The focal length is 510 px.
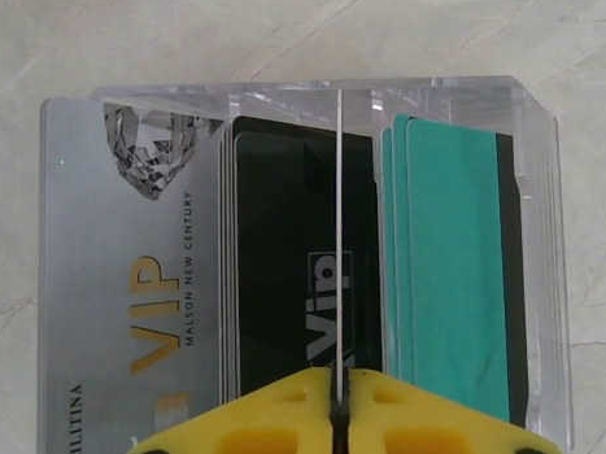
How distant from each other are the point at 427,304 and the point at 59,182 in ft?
0.278

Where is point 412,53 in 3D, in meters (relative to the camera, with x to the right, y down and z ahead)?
(0.036, -0.057, 0.164)

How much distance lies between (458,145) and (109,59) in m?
0.137

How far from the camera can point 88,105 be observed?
115 mm

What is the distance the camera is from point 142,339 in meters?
0.120

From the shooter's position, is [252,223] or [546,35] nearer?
[252,223]

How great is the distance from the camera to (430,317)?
11.6 centimetres

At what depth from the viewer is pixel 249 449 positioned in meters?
0.073

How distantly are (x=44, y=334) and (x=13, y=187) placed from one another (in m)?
0.114

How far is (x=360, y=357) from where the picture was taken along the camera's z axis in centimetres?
11.5

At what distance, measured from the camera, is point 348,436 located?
0.067 m

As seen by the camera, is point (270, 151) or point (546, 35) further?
point (546, 35)

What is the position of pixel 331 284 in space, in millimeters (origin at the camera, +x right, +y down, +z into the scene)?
(7, 13, 117)

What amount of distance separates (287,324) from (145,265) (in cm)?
3.6

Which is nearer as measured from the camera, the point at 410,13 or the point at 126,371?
the point at 126,371

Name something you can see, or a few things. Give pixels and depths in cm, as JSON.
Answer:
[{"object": "black card", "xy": [280, 256], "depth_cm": 11.4}]

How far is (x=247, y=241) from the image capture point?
0.112 m

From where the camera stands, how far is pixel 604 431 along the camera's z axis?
149 mm
